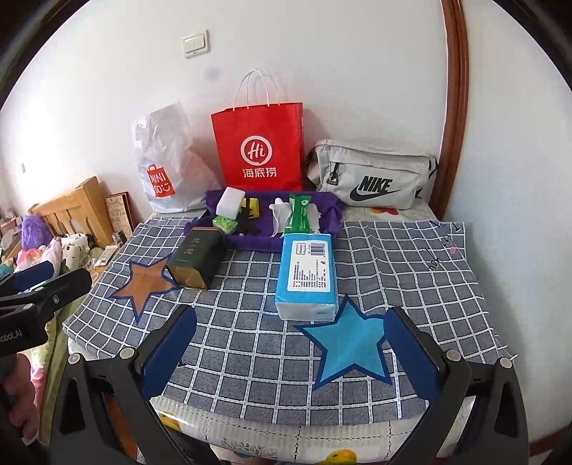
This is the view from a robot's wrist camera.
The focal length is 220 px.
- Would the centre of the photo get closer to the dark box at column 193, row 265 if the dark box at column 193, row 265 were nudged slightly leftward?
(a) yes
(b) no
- b
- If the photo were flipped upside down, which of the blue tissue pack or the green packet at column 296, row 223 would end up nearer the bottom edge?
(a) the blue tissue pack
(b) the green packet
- b
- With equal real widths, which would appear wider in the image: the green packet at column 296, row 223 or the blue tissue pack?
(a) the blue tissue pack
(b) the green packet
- a
